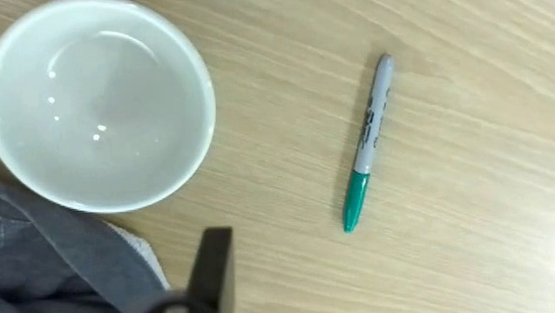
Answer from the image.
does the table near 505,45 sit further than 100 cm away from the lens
No
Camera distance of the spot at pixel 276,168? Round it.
46 cm, roughly.
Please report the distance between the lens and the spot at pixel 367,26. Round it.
The depth is 43 cm.
